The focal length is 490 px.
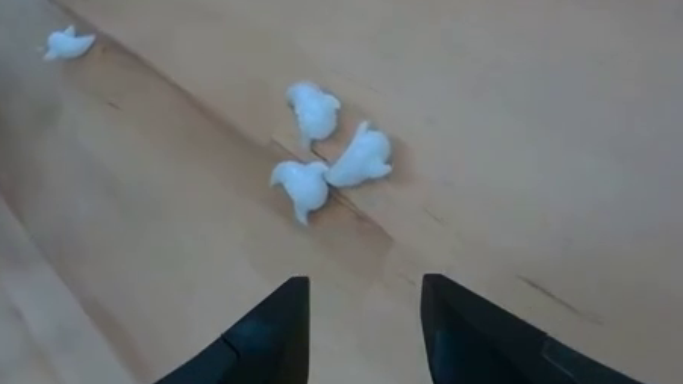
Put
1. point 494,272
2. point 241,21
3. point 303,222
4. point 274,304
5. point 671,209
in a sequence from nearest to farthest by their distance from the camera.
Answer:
point 274,304 < point 671,209 < point 494,272 < point 303,222 < point 241,21

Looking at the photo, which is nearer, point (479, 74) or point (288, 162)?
point (479, 74)

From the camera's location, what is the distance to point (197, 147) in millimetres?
232

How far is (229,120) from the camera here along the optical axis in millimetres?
223

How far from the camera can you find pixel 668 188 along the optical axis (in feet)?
0.445

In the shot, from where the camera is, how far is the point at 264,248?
0.206 m

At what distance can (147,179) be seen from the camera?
250mm

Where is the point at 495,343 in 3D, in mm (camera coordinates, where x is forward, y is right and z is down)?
(72, 23, 22)

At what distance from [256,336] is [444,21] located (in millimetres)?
139

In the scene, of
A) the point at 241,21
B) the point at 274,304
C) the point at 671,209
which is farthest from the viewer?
the point at 241,21

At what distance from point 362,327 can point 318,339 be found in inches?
0.80

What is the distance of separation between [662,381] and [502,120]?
86mm

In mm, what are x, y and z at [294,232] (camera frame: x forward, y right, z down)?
(199, -19, 16)

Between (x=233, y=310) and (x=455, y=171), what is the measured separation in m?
0.112

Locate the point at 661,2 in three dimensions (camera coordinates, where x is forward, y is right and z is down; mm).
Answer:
(141, 89, -53)

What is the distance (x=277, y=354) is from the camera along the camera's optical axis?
67 millimetres

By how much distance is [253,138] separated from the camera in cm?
21.5

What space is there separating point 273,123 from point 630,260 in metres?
0.140

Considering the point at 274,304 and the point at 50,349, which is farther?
the point at 50,349

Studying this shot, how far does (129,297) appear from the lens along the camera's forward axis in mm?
248

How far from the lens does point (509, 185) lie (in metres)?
0.157

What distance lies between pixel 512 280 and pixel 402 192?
0.047 meters

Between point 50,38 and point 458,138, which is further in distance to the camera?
point 50,38
